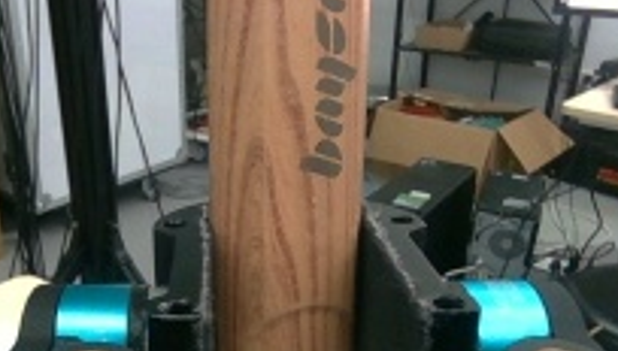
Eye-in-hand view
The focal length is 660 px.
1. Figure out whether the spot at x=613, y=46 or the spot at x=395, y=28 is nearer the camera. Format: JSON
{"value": "spot at x=613, y=46"}
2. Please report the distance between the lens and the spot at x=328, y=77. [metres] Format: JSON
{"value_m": 0.09}
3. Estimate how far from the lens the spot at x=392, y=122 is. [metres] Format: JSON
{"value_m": 2.69}
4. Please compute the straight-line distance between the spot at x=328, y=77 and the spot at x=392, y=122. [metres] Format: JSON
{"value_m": 2.63}
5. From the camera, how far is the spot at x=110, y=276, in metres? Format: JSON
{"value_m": 1.44}
